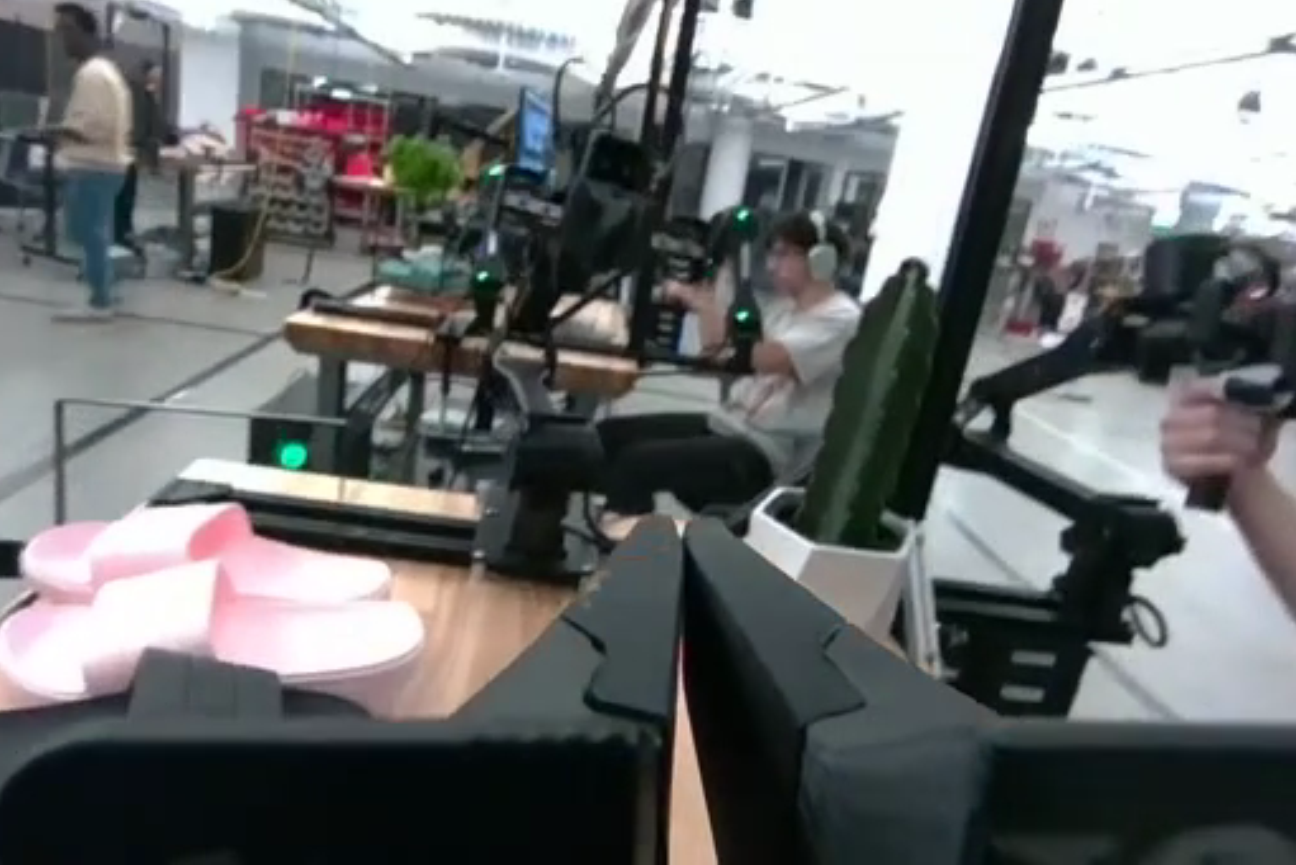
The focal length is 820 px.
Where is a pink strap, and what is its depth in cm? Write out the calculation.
Pixel: (158, 607)
Edges: (89, 642), (217, 612)
Span in pixels = √((217 − 89)² + (642 − 612)²) = 131 px
True span ≈ 7.4 cm
Depth = focal length × true span / span in pixels = 820 × 7.4 / 131 = 46.3 cm
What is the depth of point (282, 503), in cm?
85.7
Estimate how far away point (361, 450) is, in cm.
220.4
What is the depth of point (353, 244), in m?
5.225
